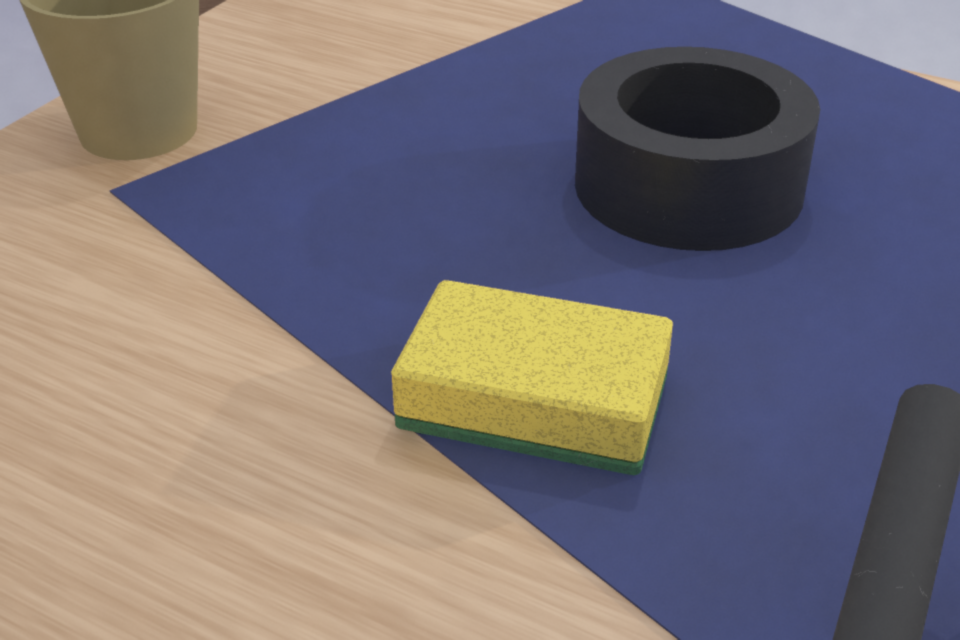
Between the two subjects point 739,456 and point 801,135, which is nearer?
point 739,456

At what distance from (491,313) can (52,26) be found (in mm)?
266

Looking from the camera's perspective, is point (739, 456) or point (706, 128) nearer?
point (739, 456)

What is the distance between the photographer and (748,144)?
549mm

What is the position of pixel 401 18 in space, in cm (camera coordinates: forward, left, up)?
(77.3, 4.9, 18.8)

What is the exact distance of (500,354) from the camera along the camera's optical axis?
0.464 m

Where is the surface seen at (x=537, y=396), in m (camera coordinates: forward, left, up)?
(0.446, -0.021, -0.027)

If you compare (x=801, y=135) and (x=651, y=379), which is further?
(x=801, y=135)

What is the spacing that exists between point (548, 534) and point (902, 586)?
0.132 metres

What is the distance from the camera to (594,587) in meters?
0.415

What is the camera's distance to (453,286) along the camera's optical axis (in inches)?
19.62

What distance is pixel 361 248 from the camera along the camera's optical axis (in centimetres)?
57.2

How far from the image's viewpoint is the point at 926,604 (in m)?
0.339

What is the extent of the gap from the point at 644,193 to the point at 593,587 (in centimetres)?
20.8

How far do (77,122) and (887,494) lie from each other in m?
0.448

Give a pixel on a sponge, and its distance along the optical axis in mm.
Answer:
(534,376), 454 mm

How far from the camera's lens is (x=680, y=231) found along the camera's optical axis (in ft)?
1.847

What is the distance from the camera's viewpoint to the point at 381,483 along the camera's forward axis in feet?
1.490
